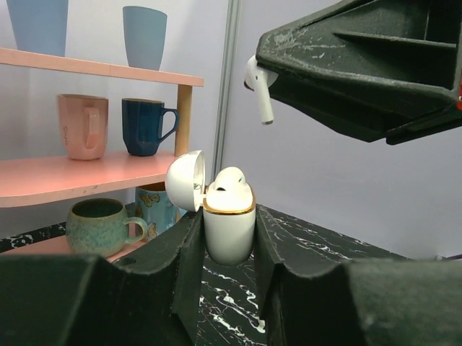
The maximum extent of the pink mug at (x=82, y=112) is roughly 11.3 centimetres.
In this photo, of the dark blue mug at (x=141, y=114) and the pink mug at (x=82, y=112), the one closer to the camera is the pink mug.
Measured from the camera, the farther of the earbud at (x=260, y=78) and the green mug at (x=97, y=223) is the green mug.
